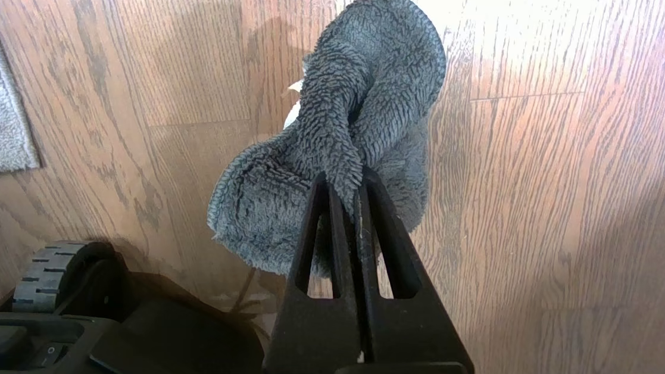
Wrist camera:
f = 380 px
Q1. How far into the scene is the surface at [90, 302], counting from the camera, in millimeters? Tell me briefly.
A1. The depth of the surface at [90, 302] is 459 mm.

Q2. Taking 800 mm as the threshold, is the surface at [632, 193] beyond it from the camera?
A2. no

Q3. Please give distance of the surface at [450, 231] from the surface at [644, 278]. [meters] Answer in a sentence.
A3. The segment joining the surface at [450, 231] and the surface at [644, 278] has a length of 0.298 m.

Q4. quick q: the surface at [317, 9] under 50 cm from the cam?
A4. yes

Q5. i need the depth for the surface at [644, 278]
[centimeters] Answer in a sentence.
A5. Along the camera's viewing axis, the surface at [644, 278] is 56.2 cm out.

